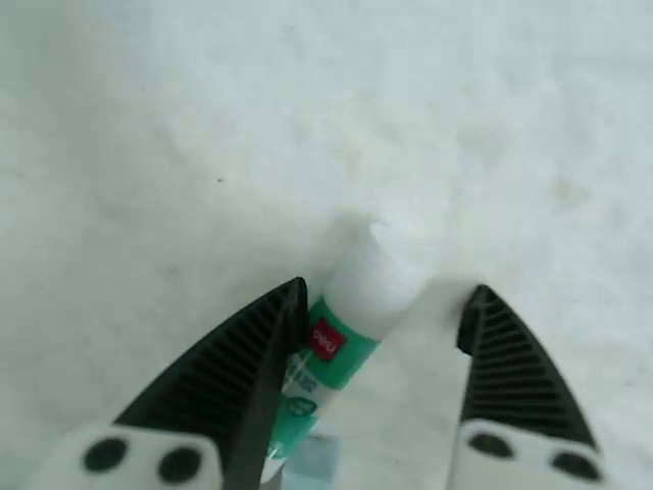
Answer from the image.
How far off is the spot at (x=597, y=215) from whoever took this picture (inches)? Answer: 5.2 in
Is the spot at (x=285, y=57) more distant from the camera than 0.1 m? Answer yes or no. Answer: yes
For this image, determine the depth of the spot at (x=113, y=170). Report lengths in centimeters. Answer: 14.9 cm
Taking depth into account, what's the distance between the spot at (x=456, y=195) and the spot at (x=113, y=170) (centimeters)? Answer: 10.8 cm
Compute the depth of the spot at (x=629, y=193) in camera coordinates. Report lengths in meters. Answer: 0.128 m
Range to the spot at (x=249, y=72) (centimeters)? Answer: 13.5 cm
